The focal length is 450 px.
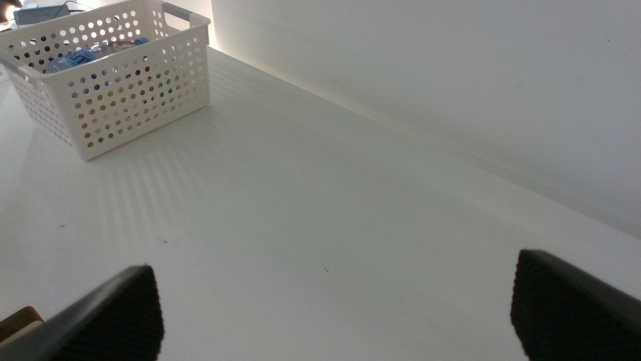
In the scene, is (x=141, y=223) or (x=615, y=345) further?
(x=141, y=223)

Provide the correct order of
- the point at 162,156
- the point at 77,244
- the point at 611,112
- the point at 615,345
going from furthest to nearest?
the point at 162,156 → the point at 611,112 → the point at 77,244 → the point at 615,345

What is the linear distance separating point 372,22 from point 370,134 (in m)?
0.183

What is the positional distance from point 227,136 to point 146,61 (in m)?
0.157

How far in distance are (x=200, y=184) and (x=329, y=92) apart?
1.177 feet

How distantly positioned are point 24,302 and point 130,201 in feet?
0.559

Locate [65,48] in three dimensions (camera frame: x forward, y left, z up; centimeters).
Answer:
(73.1, 39.8, 21.5)

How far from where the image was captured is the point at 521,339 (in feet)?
0.364

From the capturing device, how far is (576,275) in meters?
0.103

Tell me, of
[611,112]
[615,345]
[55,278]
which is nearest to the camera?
[615,345]

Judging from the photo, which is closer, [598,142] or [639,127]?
[639,127]

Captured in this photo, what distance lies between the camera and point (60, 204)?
0.587 m

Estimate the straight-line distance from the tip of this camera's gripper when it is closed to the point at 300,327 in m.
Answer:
0.356

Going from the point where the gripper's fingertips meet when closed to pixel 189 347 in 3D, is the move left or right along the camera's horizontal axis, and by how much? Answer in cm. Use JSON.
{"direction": "left", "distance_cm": 12.6}

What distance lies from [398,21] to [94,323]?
699 millimetres

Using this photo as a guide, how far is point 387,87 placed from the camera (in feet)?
2.558

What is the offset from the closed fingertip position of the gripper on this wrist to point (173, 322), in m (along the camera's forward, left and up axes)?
(0.337, 0.147, -0.108)

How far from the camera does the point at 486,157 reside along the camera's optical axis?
2.354 ft

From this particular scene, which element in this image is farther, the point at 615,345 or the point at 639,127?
the point at 639,127

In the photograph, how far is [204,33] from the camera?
715 millimetres

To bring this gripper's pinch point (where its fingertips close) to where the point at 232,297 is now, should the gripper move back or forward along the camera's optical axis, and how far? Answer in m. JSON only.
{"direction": "forward", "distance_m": 0.362}

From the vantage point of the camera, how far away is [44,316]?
0.459 metres

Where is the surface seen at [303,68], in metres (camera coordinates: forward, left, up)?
(0.893, 0.019, 0.225)

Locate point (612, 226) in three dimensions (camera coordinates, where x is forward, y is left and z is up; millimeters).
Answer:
(624, -411, -60)

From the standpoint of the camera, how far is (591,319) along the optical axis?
8.8 centimetres

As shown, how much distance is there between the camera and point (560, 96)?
60.5 centimetres

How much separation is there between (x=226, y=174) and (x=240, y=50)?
45.8 centimetres
